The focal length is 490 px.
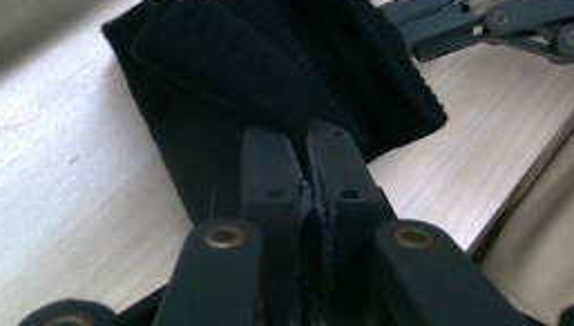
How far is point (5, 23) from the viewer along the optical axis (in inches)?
5.86

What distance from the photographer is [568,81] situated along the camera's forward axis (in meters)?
0.236

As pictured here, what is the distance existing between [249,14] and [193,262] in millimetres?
89

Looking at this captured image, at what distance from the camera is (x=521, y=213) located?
0.313 m

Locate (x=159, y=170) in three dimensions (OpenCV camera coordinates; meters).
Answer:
(-0.044, 0.003, 0.163)

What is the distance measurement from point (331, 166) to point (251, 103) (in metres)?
0.028

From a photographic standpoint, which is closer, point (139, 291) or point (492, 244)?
point (139, 291)

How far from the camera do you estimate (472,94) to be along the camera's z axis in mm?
215

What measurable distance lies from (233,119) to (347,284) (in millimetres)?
52

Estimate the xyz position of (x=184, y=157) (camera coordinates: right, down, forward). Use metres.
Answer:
(-0.029, -0.002, 0.137)

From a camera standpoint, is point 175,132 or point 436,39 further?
point 436,39

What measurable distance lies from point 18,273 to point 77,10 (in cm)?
8.8

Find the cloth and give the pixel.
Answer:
(275,52)

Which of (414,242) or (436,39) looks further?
(436,39)

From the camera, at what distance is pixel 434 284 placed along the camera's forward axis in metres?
0.063

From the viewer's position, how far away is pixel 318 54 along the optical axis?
156 millimetres

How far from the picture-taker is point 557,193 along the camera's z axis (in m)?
0.308

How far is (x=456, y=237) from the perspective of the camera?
0.204 meters
